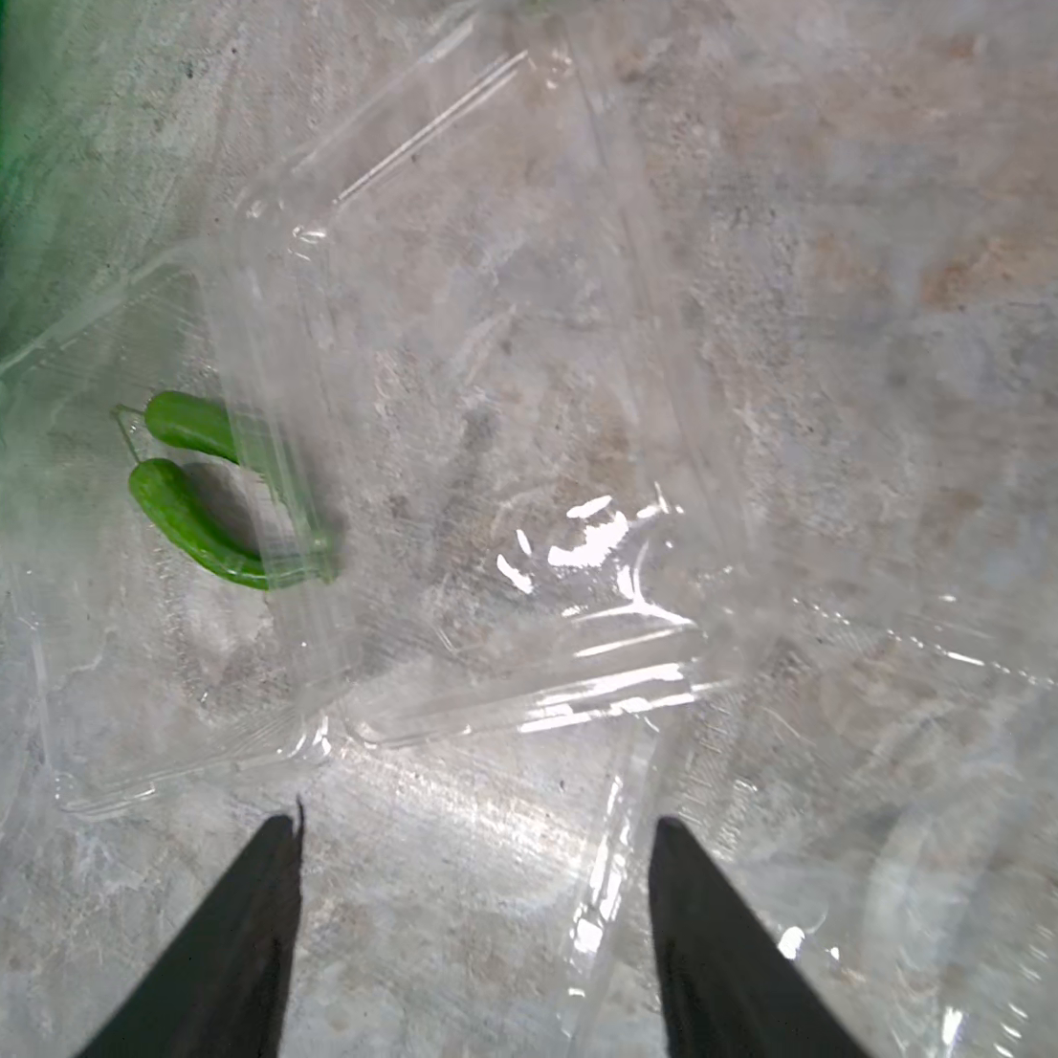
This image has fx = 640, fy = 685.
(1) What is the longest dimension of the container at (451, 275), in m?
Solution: Around 0.240 m
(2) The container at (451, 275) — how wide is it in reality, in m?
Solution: Around 0.159 m
